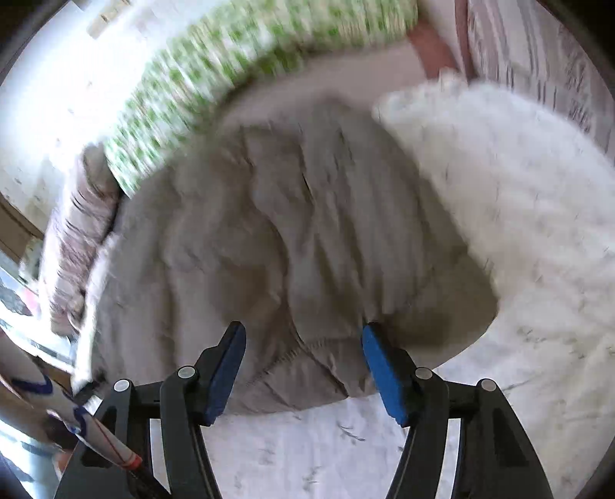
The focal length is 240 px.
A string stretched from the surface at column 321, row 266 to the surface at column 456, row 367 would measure 12.1 centimeters.
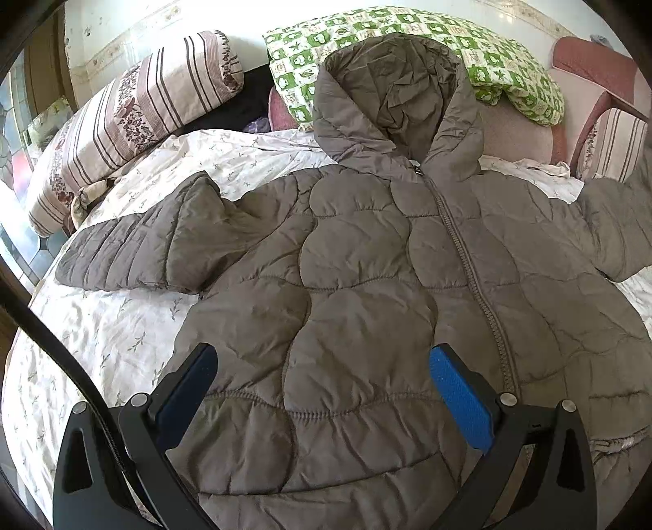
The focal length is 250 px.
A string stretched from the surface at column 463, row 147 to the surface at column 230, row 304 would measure 38.1 centimeters.
